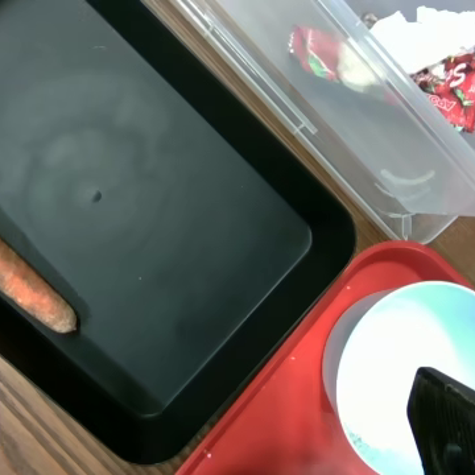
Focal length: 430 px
- So if I just push forward from here, do I pass within 2 cm of the black tray seen at [120, 169]?
- no
- Which is the shorter reach from the fingertips, the light blue bowl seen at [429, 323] or the red tray seen at [276, 436]?
- the red tray
